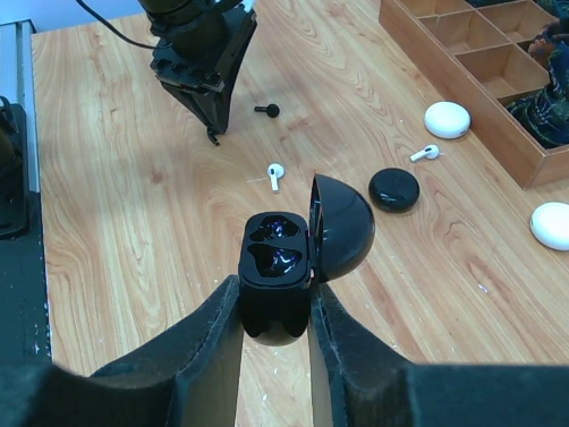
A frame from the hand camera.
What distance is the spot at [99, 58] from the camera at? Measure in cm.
The estimated depth of the spot at [99, 58] from the camera is 60.2 centimetres.
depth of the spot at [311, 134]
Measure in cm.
The spot at [311, 134] has a depth from the camera of 49.9 centimetres.
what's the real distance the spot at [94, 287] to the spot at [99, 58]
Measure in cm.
Going straight from the spot at [94, 287] to the spot at [99, 58] covers 36.0 centimetres.
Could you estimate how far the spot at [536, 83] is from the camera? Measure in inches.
The spot at [536, 83] has a depth from the camera of 19.5 inches.
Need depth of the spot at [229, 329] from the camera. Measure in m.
The spot at [229, 329] is at a depth of 0.108 metres.
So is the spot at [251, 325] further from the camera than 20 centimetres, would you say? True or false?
false
